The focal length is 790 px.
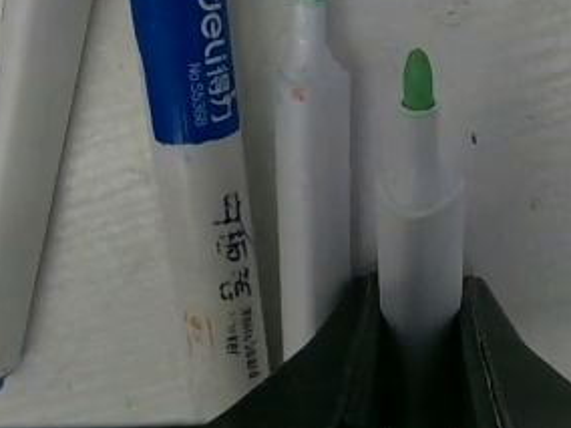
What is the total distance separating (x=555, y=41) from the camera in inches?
4.93

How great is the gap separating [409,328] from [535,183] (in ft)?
0.117

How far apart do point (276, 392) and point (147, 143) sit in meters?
0.064

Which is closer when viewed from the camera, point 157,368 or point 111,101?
point 111,101

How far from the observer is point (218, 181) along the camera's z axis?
0.437 feet

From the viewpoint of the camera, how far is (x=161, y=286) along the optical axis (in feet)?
0.517

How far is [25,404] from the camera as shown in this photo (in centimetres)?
17.5

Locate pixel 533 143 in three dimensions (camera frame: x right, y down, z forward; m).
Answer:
(0.043, -0.012, 0.134)

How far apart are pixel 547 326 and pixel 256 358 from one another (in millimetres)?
56

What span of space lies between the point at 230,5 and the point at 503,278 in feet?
0.230

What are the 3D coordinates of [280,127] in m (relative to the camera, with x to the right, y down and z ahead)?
(-0.001, -0.014, 0.133)

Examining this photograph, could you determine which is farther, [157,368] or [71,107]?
[157,368]

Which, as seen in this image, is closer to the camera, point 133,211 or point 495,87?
point 495,87

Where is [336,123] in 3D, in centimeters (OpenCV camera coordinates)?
(0.9, -1.5, 13.1)

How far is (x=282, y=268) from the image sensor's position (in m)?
0.146

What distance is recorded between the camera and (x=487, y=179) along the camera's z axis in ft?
0.453

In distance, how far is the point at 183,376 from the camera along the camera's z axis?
0.166 metres

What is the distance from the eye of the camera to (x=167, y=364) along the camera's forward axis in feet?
0.544

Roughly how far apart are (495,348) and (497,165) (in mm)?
44

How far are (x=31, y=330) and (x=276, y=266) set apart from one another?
51mm

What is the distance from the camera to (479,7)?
0.125 meters
